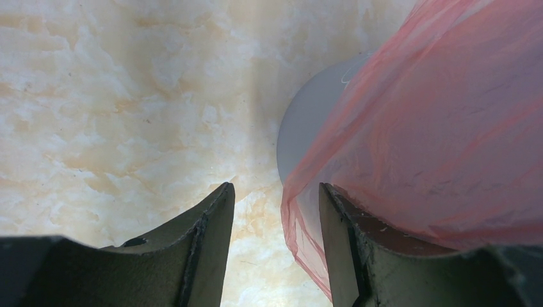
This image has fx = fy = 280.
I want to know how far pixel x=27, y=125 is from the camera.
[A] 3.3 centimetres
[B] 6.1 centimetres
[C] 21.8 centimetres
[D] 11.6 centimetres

C

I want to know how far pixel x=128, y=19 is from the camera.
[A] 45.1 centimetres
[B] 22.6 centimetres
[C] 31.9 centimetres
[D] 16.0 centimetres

B

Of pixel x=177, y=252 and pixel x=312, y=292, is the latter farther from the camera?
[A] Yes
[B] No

A

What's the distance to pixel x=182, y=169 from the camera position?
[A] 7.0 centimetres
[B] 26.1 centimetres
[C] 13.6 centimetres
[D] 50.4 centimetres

B

